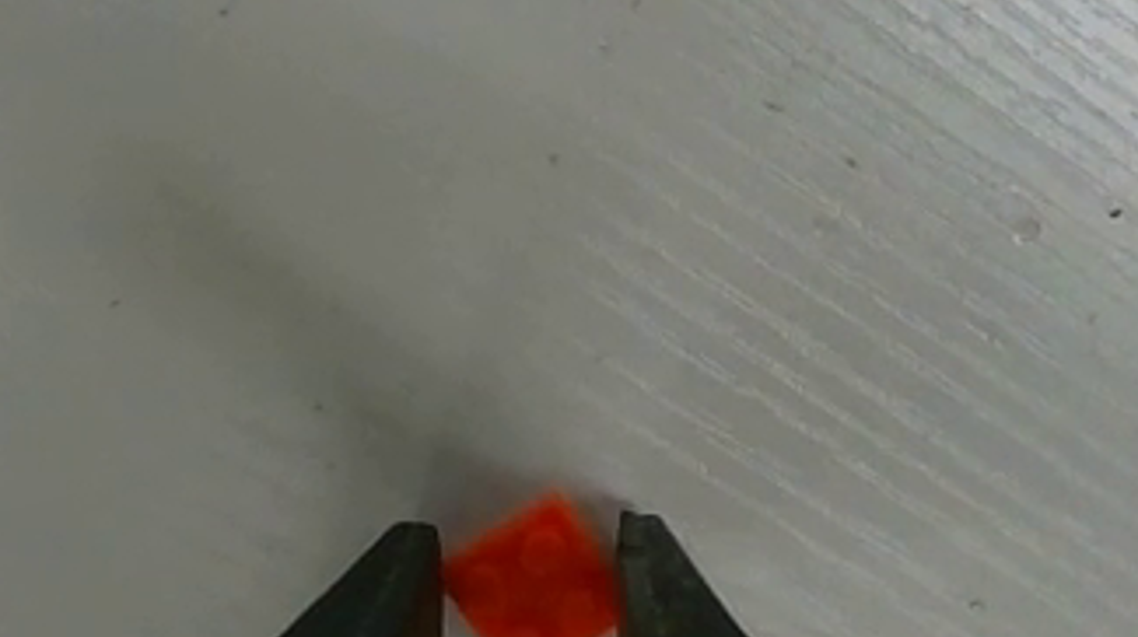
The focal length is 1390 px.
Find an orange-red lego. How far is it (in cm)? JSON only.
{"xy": [537, 589], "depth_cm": 15.2}
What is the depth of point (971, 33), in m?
0.140
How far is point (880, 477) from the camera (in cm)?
15.0
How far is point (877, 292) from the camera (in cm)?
14.6
